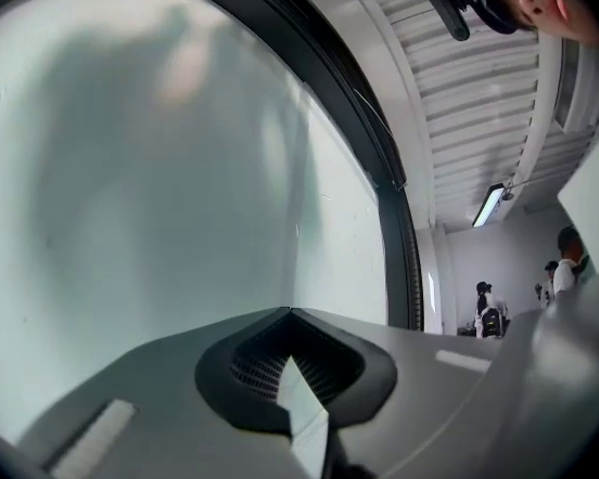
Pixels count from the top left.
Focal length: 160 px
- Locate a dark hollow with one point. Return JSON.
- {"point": [252, 364]}
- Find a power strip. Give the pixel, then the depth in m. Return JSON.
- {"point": null, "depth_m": null}
